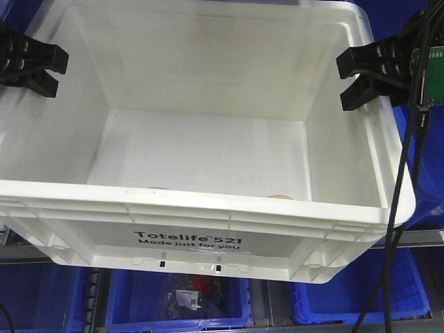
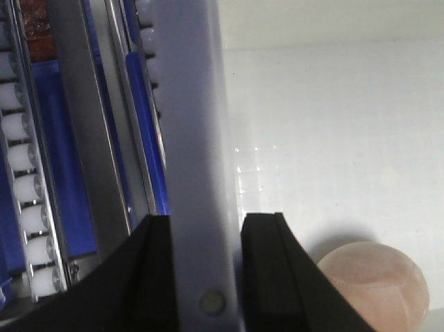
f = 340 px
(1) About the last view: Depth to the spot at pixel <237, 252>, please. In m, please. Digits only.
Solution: 0.082
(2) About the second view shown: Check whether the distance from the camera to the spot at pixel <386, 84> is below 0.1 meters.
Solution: no
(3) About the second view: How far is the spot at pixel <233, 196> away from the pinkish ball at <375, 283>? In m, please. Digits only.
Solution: 0.177
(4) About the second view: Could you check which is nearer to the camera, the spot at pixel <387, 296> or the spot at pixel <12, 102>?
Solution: spot at pixel <387, 296>
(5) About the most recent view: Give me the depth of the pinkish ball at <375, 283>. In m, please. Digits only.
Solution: 0.209
